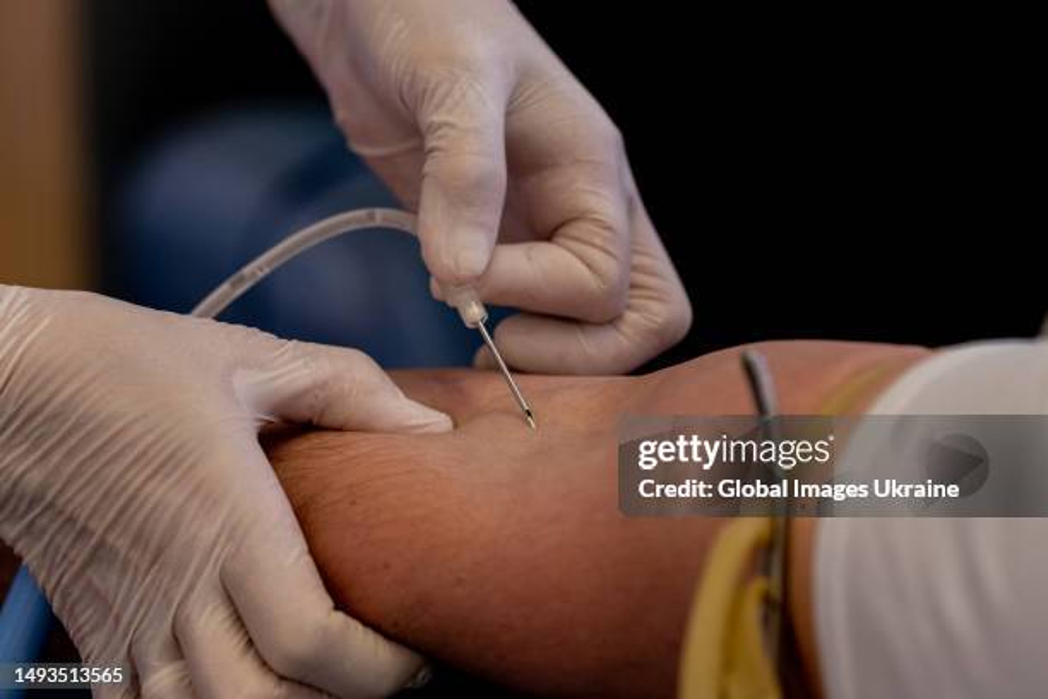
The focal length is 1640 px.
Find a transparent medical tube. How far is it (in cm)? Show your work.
Location: (336, 230)
Edges: (267, 250), (487, 316)
Apparent span = √((487 - 267)² + (316 - 250)²) = 230 px
Actual span ≈ 7.0 cm
Depth = focal length · actual span / apparent span = 1640 · 7.0 / 230 = 49.9 cm
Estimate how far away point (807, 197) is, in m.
0.56
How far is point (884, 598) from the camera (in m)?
0.34
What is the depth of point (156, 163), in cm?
68.3
